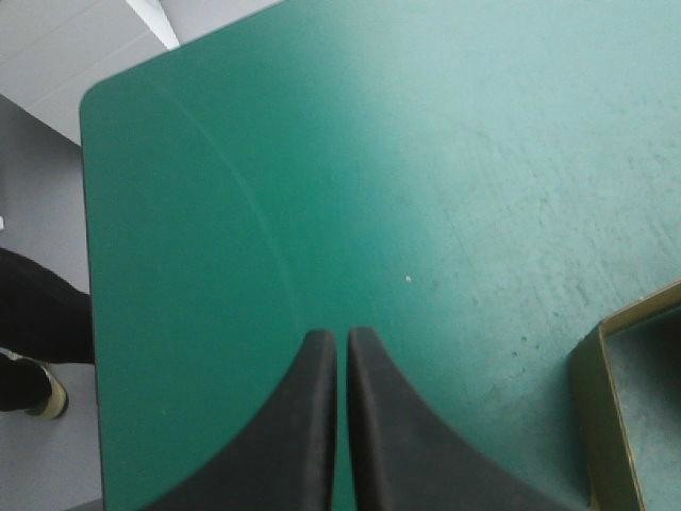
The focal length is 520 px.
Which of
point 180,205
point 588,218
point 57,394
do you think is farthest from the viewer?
point 57,394

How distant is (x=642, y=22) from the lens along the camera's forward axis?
450 mm

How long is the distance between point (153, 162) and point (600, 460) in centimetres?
47.3

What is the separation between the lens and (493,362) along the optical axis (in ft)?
1.297

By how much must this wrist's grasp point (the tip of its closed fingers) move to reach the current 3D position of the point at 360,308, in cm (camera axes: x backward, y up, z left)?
(-31.8, -3.5, -1.8)

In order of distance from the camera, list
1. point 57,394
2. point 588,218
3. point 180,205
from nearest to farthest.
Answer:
point 588,218 → point 180,205 → point 57,394

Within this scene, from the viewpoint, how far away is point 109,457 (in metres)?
0.462

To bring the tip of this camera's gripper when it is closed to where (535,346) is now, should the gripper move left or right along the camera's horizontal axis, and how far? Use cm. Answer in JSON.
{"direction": "right", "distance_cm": 14.6}

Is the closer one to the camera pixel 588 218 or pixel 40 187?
pixel 588 218

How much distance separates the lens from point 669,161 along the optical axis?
40.7cm

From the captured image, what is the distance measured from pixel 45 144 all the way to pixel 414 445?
1990 millimetres

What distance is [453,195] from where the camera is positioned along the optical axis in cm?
44.7

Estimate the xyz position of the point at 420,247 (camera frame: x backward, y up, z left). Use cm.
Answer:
(-44.0, -1.5, -7.1)

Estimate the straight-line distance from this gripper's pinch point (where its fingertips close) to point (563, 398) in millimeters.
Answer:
313

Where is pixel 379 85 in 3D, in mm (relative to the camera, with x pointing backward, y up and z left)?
(-505, 138, -41)

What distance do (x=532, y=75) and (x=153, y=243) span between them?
0.386m

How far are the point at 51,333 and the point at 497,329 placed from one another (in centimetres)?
96.5

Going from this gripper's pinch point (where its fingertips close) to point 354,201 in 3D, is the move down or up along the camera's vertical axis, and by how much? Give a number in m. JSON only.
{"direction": "up", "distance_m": 0.056}

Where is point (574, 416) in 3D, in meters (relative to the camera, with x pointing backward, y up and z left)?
(-0.370, -0.131, -0.165)

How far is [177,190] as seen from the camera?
1.756 feet

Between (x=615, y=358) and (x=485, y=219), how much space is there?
0.447ft

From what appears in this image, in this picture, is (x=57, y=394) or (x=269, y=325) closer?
(x=269, y=325)

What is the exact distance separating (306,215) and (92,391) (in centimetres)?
124.7

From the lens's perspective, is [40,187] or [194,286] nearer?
[194,286]

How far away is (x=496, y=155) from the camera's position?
1.470 feet

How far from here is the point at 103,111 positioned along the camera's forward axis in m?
0.602

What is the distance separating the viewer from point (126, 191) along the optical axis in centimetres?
55.4
